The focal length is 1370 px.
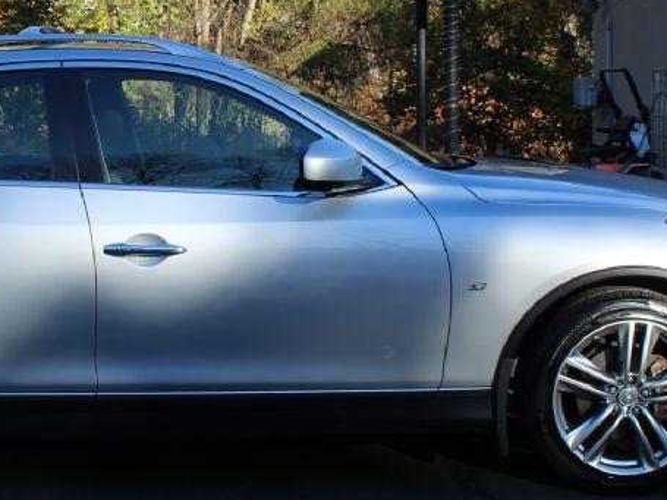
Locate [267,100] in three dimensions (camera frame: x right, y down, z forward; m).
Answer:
(-0.24, -0.56, 5.08)

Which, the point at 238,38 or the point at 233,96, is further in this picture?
the point at 238,38

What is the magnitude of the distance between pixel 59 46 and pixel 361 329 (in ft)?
5.19

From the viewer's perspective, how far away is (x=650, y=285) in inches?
201

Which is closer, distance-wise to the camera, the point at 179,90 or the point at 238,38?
the point at 179,90

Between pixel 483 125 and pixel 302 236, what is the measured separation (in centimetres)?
1671

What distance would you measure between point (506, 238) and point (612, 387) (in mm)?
667

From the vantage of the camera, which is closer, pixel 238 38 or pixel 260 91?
pixel 260 91

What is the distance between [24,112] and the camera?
499 centimetres

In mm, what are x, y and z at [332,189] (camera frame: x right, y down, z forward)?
(-7, -216, 4931)

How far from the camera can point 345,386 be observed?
496 centimetres

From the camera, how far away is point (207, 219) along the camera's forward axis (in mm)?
4862

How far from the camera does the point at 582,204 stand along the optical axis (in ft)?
16.7

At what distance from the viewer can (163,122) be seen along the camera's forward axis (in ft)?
16.5

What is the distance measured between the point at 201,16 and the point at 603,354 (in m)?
19.4

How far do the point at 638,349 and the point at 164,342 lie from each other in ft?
5.58

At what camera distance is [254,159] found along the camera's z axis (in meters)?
4.99

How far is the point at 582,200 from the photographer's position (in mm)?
5123

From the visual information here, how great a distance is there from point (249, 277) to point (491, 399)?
0.99 meters

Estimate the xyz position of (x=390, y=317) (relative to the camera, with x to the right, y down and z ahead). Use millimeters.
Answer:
(200, 239, 4932)

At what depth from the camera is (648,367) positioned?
200 inches
